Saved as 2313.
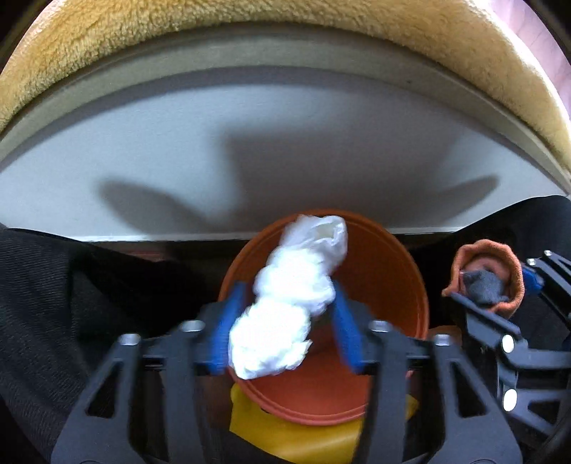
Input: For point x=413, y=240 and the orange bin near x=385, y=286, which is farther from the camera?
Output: point x=413, y=240
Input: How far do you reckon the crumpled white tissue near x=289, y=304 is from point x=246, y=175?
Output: 157 millimetres
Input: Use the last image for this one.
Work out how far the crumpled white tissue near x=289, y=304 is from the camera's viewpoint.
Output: 92 millimetres
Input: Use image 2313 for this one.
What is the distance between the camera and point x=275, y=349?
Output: 80 millimetres
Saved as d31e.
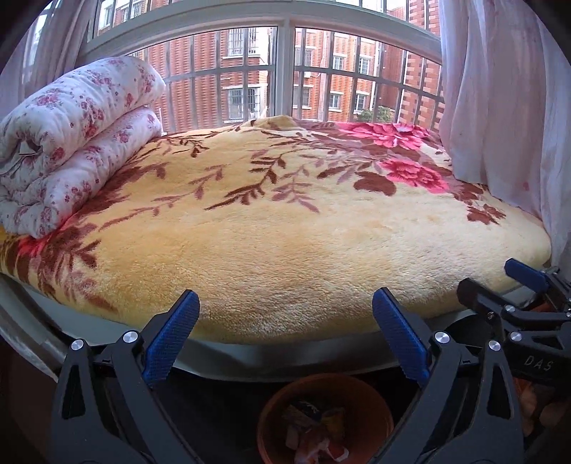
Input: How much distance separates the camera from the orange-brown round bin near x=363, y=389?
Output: 303 millimetres
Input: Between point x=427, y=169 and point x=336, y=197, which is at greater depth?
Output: point x=427, y=169
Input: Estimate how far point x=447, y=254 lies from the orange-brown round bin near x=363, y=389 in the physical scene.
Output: 274 millimetres
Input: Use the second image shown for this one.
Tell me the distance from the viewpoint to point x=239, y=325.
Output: 181 millimetres
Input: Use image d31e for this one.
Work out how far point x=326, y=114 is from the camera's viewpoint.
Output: 813 millimetres
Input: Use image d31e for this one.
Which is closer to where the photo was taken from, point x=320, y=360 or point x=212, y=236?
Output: point x=212, y=236
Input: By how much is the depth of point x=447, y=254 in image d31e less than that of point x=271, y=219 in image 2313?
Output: 103 millimetres
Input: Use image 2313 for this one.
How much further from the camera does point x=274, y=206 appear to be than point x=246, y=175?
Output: 72 millimetres
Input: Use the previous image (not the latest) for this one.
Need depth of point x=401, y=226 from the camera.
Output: 402 millimetres
